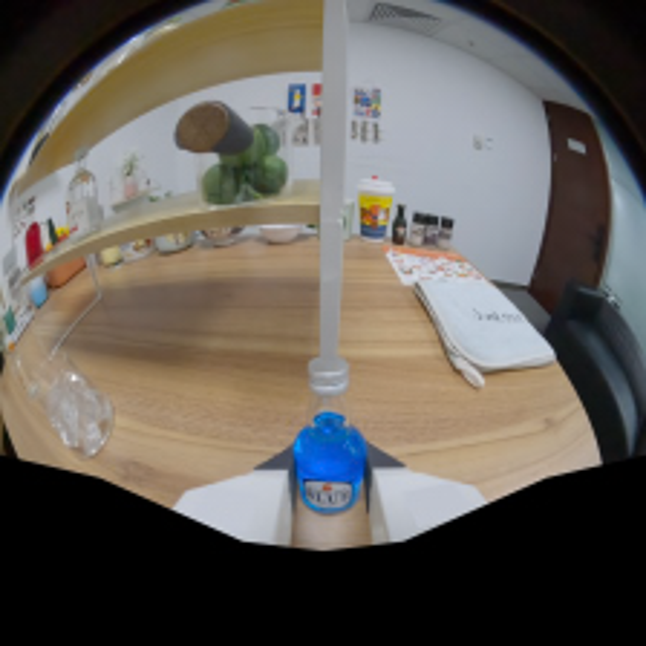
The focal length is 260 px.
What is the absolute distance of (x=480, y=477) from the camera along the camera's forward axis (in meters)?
0.141

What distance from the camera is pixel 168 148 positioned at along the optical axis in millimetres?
1307

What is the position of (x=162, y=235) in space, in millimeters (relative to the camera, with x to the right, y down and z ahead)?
(-95, -53, 121)

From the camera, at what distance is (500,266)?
2041mm

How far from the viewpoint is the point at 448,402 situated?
207mm

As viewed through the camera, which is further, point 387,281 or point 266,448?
point 387,281

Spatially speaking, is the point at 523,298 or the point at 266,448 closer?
the point at 266,448

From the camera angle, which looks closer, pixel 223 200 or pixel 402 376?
pixel 223 200

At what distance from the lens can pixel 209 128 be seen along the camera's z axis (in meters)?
0.054

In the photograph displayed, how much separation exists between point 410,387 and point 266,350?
5.98 inches

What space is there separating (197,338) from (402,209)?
0.499 meters

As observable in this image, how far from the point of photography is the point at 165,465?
0.147 m

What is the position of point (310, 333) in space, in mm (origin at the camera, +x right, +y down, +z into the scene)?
(-15, 10, 289)

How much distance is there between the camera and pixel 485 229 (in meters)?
1.828

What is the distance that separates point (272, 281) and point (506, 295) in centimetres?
255.9

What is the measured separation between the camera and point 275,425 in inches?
7.49

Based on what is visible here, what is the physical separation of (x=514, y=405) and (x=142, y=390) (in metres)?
0.385

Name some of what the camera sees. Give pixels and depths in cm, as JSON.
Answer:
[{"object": "small blue-capped bottle", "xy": [330, 465], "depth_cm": 9.7}, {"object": "shelf", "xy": [174, 217], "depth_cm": 11.5}, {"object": "wooden counter", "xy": [246, 361], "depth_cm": 24.7}, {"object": "tall translucent white rod", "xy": [333, 188], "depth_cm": 10.5}]
